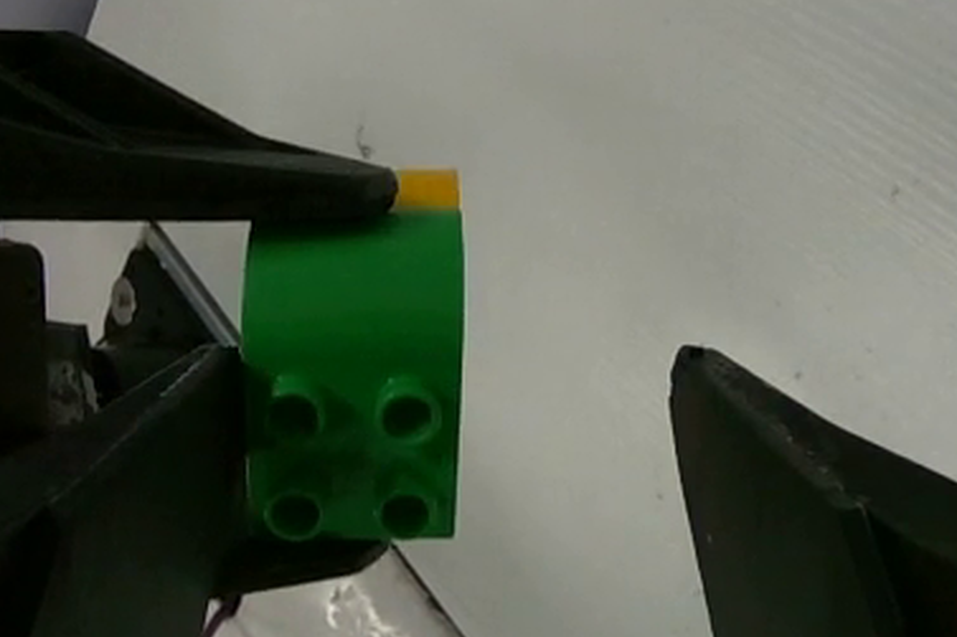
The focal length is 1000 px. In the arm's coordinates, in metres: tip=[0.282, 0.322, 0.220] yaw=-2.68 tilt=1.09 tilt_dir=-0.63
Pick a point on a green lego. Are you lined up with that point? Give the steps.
Green lego: at (351, 308)
Where the gripper would land if lowered vertically: (453, 366)
Gap right in the picture ≈ -0.004 m
Gap up in the picture ≈ 0.009 m
Picture right, in the arm's axes = (cos(yaw), sin(yaw)) = (cos(-2.68), sin(-2.68)) = (-0.895, -0.445)
Picture up, in the arm's axes = (-sin(yaw), cos(yaw)) = (0.445, -0.895)
Move = gap right · picture right + gap up · picture up = -0.004 · (-0.895, -0.445) + 0.009 · (0.445, -0.895) = (0.008, -0.006) m
Target = tip + move = (0.282, 0.322) + (0.008, -0.006) = (0.290, 0.316) m
Distance to move = √(0.008² + (-0.006)²) = 0.010 m
Lined up (within 0.02 m)? 0.010 < 0.02, so yes
